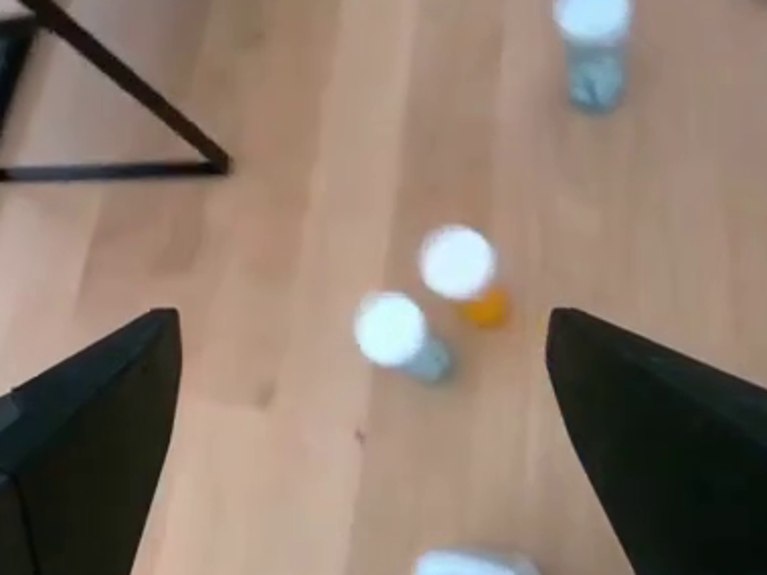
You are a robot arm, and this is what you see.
up/down in my cam frame to face the small pale blue bottle at (593, 3)
Reply in plain English. Answer: In image space, the end effector points at the small pale blue bottle at (593, 3) after moving up.
From the wrist camera view, how far is the white cap at (460, 256) from the fingertips? Reply in plain English. Answer: Measured from the fingertips, the white cap at (460, 256) is 13.5cm away.
How far ahead, along the approach direction, is the small pale blue bottle at (593, 3) from the gripper fingers? Reply in plain English. Answer: For the fingertips to be even with the small pale blue bottle at (593, 3), the arm must advance 16.7cm.
For alignment with the small pale blue bottle at (593, 3), is a rightward move of the end effector required? Write 1 for yes and 0 for no. Answer: 1
